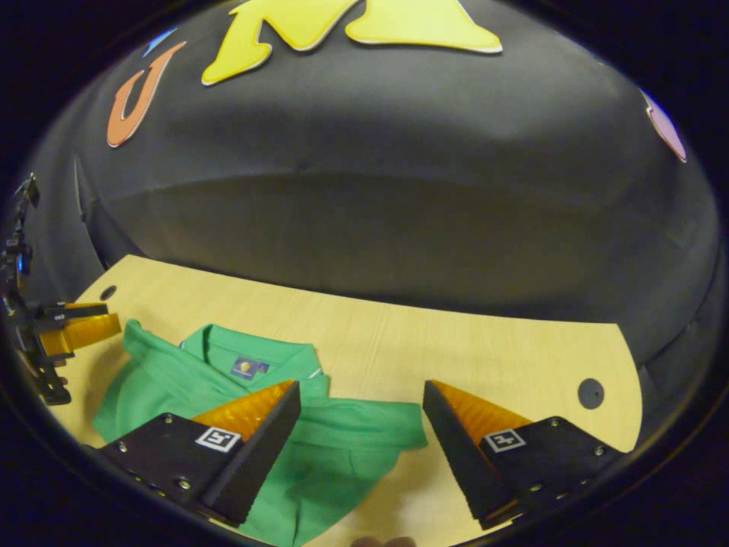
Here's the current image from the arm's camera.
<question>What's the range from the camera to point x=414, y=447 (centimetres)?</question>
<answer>The depth of point x=414, y=447 is 15 centimetres.</answer>
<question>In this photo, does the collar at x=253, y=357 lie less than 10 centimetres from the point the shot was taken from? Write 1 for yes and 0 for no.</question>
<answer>0</answer>
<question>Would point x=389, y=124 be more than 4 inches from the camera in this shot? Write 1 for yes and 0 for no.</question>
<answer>1</answer>
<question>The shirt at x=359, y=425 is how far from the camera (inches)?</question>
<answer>The depth of the shirt at x=359, y=425 is 7 inches.</answer>
